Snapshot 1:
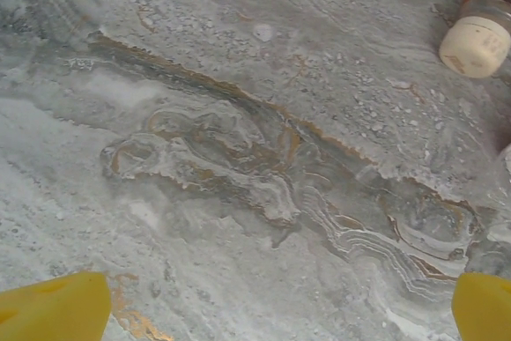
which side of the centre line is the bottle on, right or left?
right
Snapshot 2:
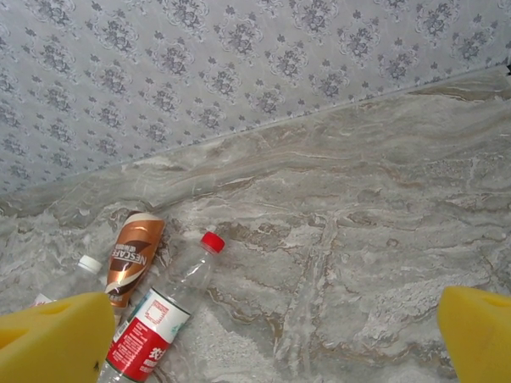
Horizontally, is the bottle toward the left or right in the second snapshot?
left
